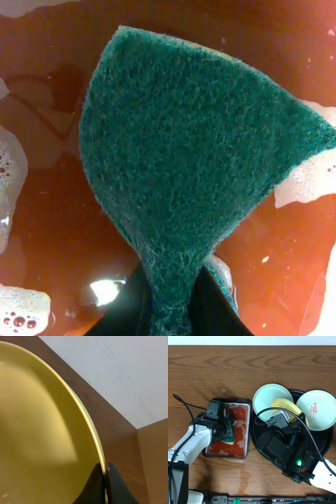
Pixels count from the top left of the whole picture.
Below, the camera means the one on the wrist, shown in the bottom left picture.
Input: How far left or right of the fingertips is the yellow plate near column 13, row 429 (centimetres)? Leave out the unit. Positive means right.
Output: -7.6
Input: The yellow plate near column 13, row 429: still ahead of the fingertips after they advance 10cm in the direction they face? True or false?
Output: False
Input: Using the camera on my hand, how far up or down is the yellow plate near column 13, row 429 from where I point (centimetres)? Leave out the unit. Positive means down.
Output: -0.9
